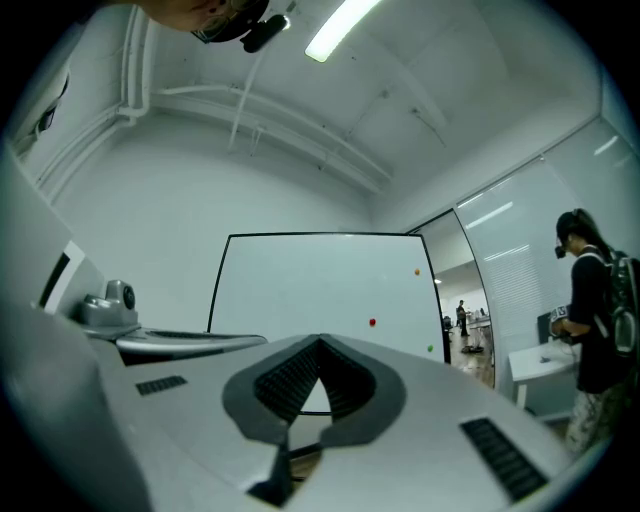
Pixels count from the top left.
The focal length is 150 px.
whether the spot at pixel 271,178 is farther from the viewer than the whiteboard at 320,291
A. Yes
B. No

A. Yes

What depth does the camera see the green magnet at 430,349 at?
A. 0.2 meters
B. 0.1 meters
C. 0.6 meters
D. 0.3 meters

C. 0.6 meters

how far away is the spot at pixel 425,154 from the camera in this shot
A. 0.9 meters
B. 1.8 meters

B. 1.8 meters

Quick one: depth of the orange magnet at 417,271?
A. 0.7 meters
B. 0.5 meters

A. 0.7 meters

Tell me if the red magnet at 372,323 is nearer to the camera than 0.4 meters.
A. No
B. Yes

A. No

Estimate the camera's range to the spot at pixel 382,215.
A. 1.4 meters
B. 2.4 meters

B. 2.4 meters

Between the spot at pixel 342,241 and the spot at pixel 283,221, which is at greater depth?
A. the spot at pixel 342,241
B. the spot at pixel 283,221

B. the spot at pixel 283,221

